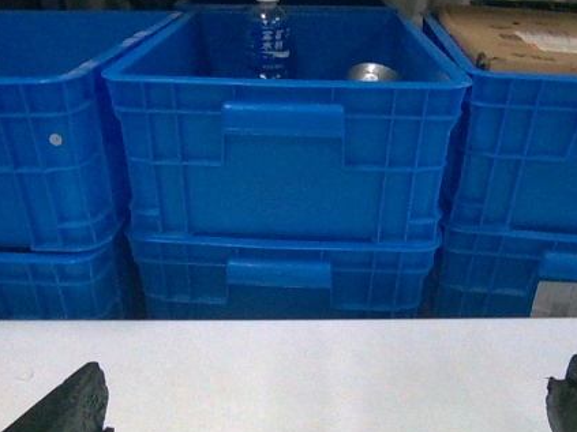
<question>What depth would a depth sensor at the camera report for pixel x=52, y=203? Use centimeters.</question>
<answer>48.0</answer>
<question>What's the distance from my viewpoint to pixel x=483, y=304? Use centimeters.</question>
<answer>60.4</answer>
<question>Which object has the greater depth, pixel x=430, y=389 or pixel x=330, y=190?</question>
<answer>pixel x=330, y=190</answer>
<question>Give the depth of pixel x=223, y=169 relative to the camera. Use centimeters.</question>
<answer>50.2</answer>
<question>how far away is pixel x=21, y=340 from the camera in this shot
Use centimeters.</question>
<answer>48.1</answer>
<question>Find the depth of pixel x=538, y=145. Use centimeters.</question>
<answer>51.8</answer>
<question>how far apart pixel x=430, y=389 and pixel x=21, y=340
Use centimeters.</question>
<answer>35.4</answer>
